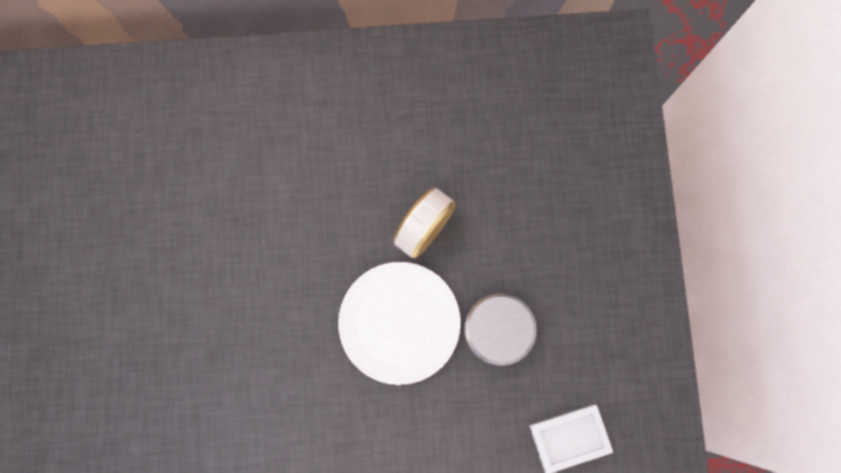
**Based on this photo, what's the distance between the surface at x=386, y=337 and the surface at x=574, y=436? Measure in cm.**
25.6

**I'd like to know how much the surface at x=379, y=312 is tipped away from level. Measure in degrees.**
0

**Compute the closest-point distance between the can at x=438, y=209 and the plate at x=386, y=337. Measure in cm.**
1.2

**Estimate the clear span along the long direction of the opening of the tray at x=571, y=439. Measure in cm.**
6.7

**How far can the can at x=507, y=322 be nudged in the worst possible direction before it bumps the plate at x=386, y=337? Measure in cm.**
0.6

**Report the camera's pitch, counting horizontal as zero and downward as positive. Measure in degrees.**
80

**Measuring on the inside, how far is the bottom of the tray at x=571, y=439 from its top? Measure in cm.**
0.8

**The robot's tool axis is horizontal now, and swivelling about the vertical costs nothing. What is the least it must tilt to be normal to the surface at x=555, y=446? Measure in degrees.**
90

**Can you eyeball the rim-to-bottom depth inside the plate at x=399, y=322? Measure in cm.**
1.0

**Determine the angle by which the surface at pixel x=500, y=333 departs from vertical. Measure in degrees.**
90

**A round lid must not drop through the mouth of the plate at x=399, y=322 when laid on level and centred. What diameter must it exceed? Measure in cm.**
14.6

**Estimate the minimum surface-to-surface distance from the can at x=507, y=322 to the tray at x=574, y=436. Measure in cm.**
7.7

